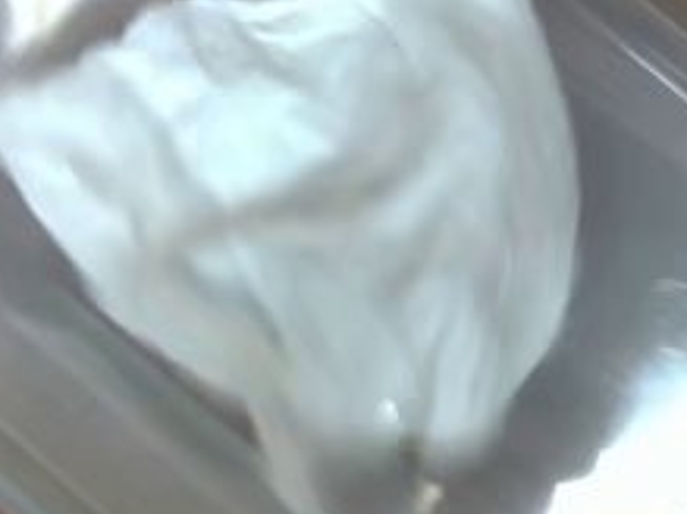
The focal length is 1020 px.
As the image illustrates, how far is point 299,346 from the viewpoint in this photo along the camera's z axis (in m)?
0.29

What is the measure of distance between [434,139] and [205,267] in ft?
0.24

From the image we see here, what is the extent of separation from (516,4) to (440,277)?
0.08 m

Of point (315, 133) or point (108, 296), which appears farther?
point (108, 296)

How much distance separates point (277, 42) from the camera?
0.29m

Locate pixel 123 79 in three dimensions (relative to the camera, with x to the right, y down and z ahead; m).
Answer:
(-0.060, -0.049, 0.297)

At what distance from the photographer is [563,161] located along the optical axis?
28.5cm

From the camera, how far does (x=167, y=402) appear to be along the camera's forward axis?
0.31 m

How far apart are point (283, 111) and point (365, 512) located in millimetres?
118

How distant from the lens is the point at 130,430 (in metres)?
0.31

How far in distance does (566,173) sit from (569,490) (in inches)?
3.66

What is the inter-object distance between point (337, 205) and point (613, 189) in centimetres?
8.2

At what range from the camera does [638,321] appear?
292 mm

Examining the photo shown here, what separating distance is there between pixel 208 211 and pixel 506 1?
0.328ft

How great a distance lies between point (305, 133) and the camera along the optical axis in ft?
0.93

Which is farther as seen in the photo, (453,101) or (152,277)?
(152,277)

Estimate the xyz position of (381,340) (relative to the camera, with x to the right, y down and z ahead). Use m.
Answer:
(0.011, 0.023, 0.285)

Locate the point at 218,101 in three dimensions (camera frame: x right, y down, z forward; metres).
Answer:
(-0.033, -0.042, 0.286)

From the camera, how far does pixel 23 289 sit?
12.57 inches

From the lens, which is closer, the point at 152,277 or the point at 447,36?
the point at 447,36

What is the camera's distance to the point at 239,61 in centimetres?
28.7
